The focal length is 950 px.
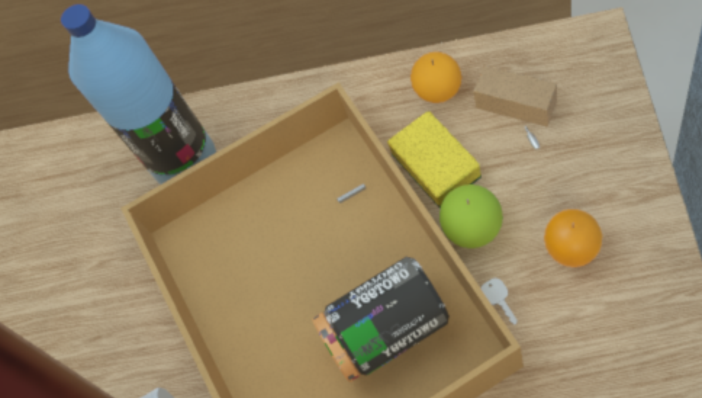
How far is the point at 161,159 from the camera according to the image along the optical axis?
1.162 meters

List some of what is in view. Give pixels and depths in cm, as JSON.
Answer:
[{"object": "bottle", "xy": [134, 95], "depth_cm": 104.7}, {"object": "jar", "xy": [382, 318], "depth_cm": 101.1}, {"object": "box", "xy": [515, 96], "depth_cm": 114.5}, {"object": "key", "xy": [498, 297], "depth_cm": 108.2}]

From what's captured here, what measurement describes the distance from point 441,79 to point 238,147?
262 millimetres

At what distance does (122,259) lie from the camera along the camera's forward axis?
3.959ft

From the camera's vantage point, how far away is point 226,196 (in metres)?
1.212

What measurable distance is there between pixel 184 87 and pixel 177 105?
2.562 feet

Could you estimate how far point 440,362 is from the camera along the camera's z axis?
1.064 m

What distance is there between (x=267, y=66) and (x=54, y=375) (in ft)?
3.800

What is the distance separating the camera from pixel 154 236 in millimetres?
1209

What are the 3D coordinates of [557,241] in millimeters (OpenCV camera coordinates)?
(230, 48, 1043)

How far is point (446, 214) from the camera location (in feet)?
3.543

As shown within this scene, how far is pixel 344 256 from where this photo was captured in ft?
3.753

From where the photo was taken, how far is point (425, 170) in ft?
3.724

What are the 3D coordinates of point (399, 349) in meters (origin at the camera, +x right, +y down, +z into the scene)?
(0.053, 0.161, 1.028)
